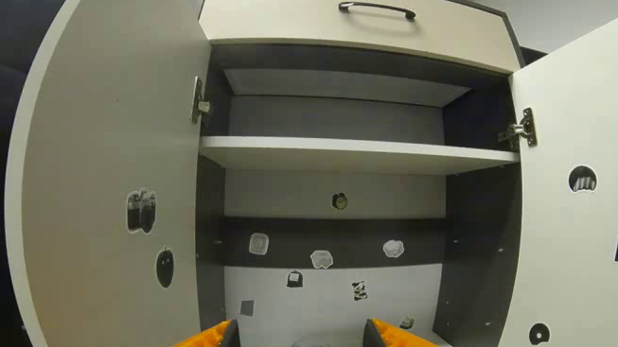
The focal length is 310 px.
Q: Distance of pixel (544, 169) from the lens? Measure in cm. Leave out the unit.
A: 35.3
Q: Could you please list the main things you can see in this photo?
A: An open cabinet with two doors, a shelf, a drawer with a dark handle, several small stickers or cutouts, and orange-and-dark gripper fingers.
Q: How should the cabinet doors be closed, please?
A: Swing them gently on their hinges.
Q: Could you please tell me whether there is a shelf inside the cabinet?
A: Yes, there is.
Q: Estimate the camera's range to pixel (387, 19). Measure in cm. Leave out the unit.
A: 43.9
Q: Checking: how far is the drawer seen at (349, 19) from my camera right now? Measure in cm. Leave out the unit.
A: 43.6
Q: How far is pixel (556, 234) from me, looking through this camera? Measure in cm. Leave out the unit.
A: 31.1
